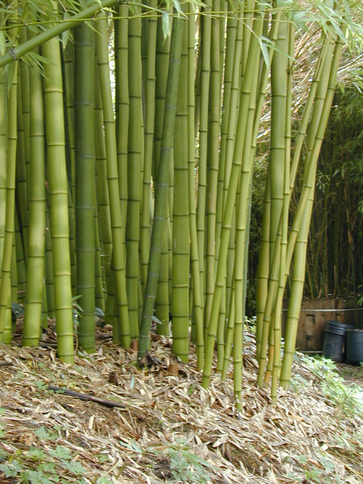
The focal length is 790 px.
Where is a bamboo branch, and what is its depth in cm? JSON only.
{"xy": [88, 397], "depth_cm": 342.5}
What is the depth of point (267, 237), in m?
4.07
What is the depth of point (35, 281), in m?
3.67
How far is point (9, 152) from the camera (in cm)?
363.0
